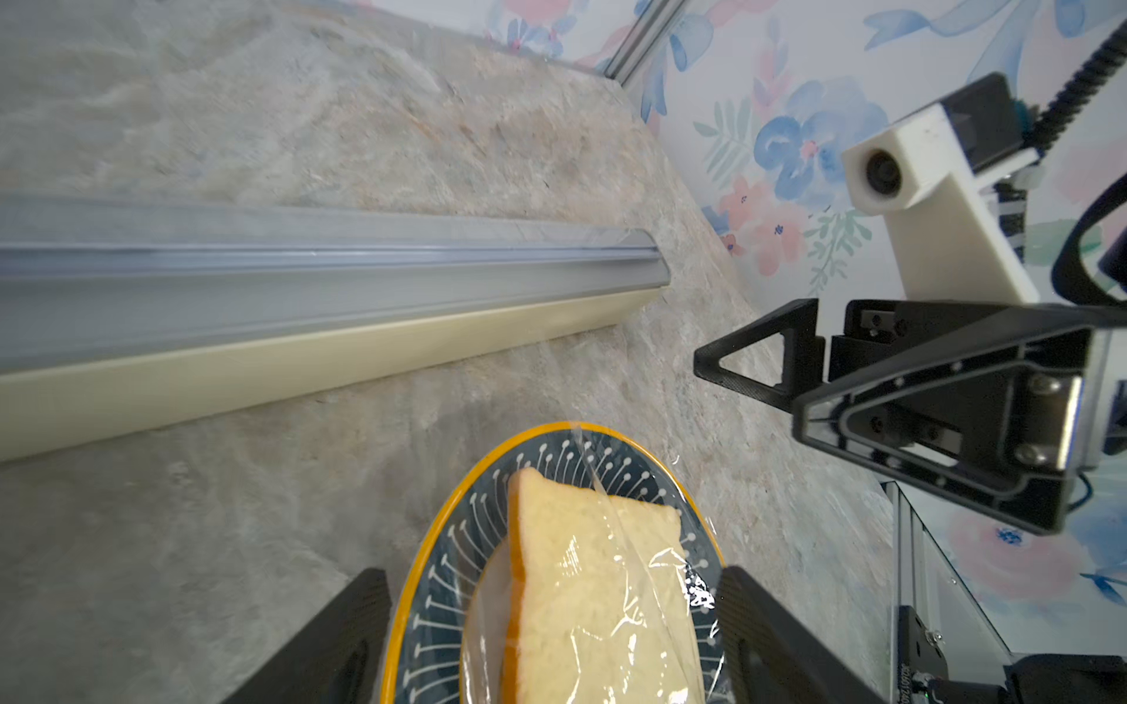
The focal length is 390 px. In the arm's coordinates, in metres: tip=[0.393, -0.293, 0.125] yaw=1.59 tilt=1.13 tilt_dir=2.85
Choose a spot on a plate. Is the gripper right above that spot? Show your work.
Plate: pixel (561, 448)
Where the gripper would land: (441, 599)
Gap right in the image ≈ 0.053 m
Gap up in the image ≈ 0.066 m
Image right, in the arm's axes = (cos(yaw), sin(yaw)) = (cos(1.59), sin(1.59)) = (-0.019, 1.000)
Image up, in the arm's axes = (-sin(yaw), cos(yaw)) = (-1.000, -0.019)
Move = gap right × image right + gap up × image up = 0.053 × (-0.019, 1.000) + 0.066 × (-1.000, -0.019) = (-0.067, 0.052) m
New position = tip + move = (0.393, -0.293) + (-0.067, 0.052) = (0.326, -0.241) m
Length of the move = √((-0.067)² + 0.052²) = 0.085 m
Lined up (within 0.02 m)? 0.085 ≥ 0.02, so no
